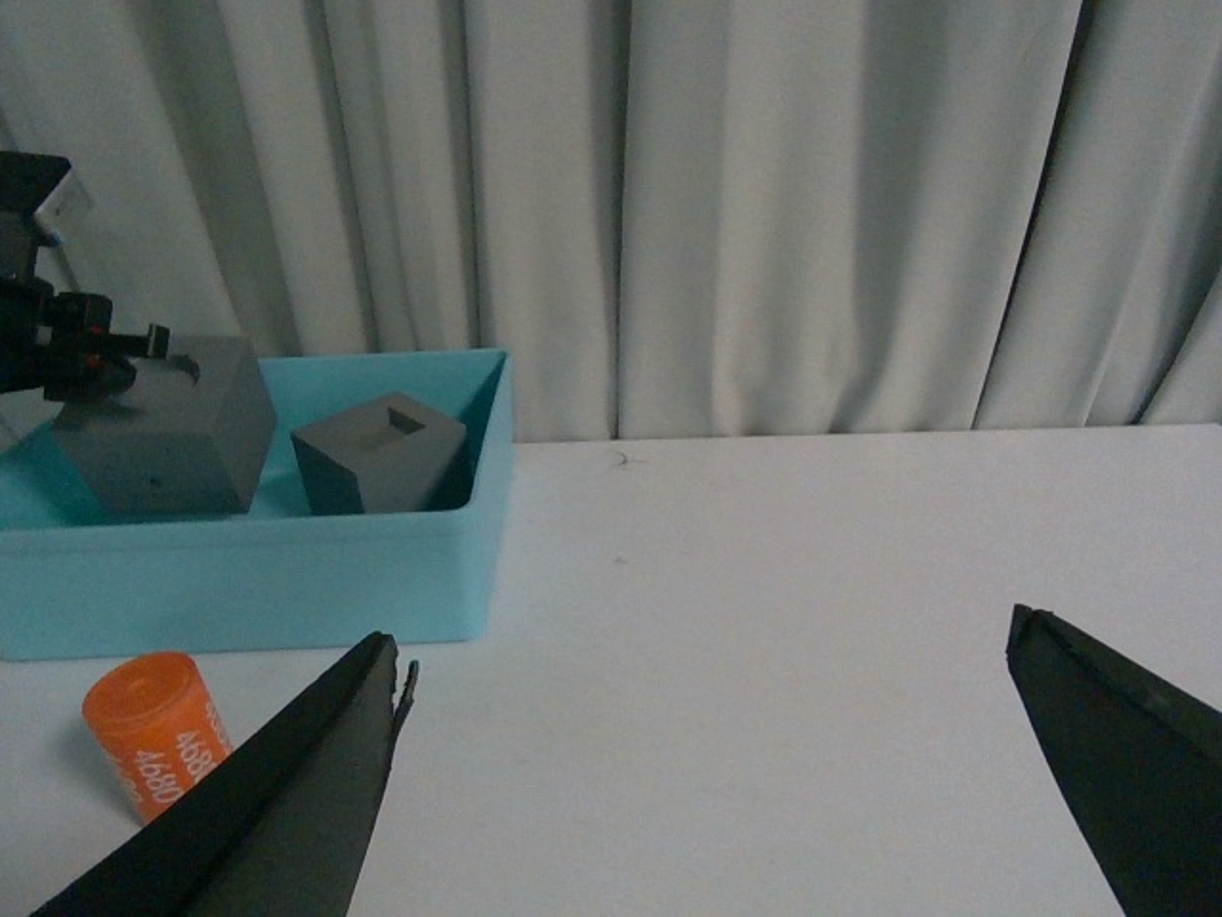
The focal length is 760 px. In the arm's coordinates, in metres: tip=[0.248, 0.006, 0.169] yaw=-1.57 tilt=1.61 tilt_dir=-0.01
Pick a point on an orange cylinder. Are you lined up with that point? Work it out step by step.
Orange cylinder: at (149, 715)
Where the gripper would land if it went straight down: below the image
Gap right in the image ≈ -0.213 m
Gap up in the image ≈ 0.161 m
Image right, in the arm's axes = (cos(yaw), sin(yaw)) = (cos(-1.57), sin(-1.57)) = (0.001, -1.000)
Image up, in the arm's axes = (-sin(yaw), cos(yaw)) = (1.000, 0.001)
Move = gap right * image right + gap up * image up = -0.213 * (0.001, -1.000) + 0.161 * (1.000, 0.001) = (0.161, 0.213) m
Target = tip + move = (0.248, 0.006) + (0.161, 0.213) = (0.409, 0.219) m
Length of the move = sqrt(0.161^2 + 0.213^2) = 0.267 m
Lined up (within 0.02 m)? 0.267 >= 0.02, so no
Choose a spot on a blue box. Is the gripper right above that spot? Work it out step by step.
Blue box: at (422, 581)
Where the gripper would land if it went straight down: below the image
Gap right in the image ≈ -0.123 m
Gap up in the image ≈ 0.281 m
Image right, in the arm's axes = (cos(yaw), sin(yaw)) = (cos(-1.57), sin(-1.57)) = (0.001, -1.000)
Image up, in the arm's axes = (-sin(yaw), cos(yaw)) = (1.000, 0.001)
Move = gap right * image right + gap up * image up = -0.123 * (0.001, -1.000) + 0.281 * (1.000, 0.001) = (0.281, 0.123) m
Target = tip + move = (0.248, 0.006) + (0.281, 0.123) = (0.529, 0.129) m
Length of the move = sqrt(0.281^2 + 0.123^2) = 0.307 m
Lined up (within 0.02 m)? 0.307 >= 0.02, so no
